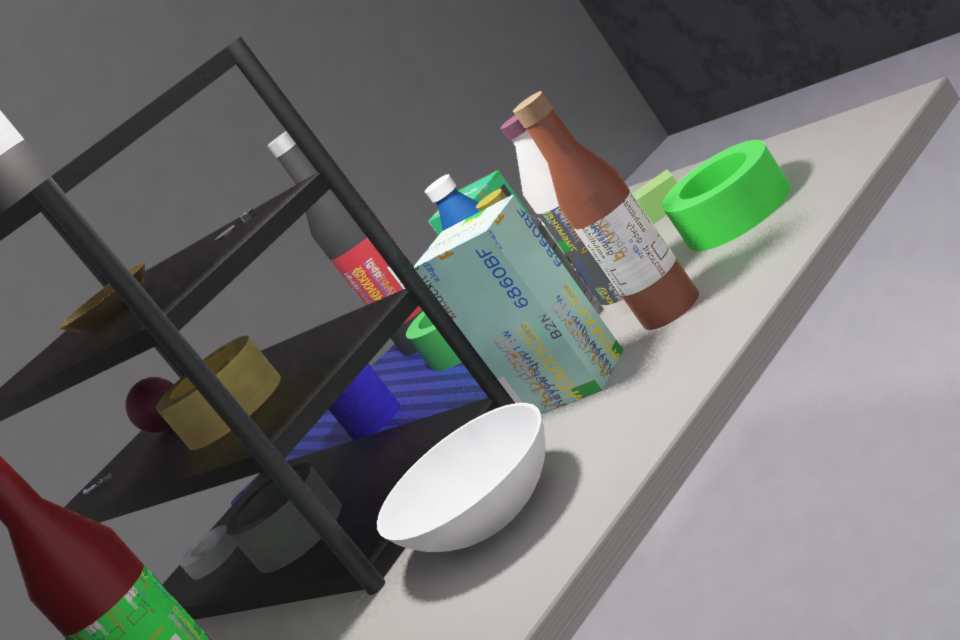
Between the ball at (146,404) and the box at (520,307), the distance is 0.4 meters.
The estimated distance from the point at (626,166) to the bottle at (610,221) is 3.8 meters.
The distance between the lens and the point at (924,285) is 2.8 meters.
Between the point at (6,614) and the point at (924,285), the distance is 2.5 meters.
